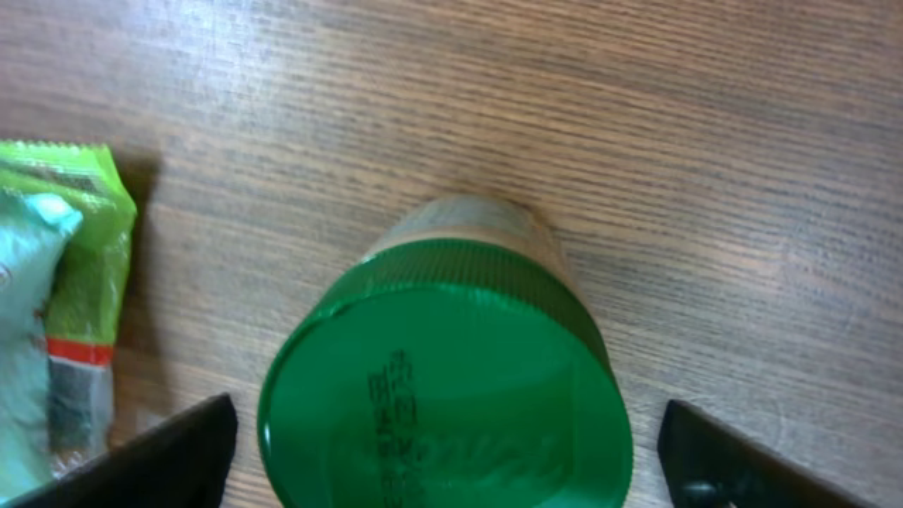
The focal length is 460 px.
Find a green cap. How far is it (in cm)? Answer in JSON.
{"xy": [443, 404], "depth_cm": 7.3}
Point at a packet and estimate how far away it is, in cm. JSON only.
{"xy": [64, 170], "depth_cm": 15.1}
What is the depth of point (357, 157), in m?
0.15
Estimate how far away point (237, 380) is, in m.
0.18
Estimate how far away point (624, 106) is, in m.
0.14
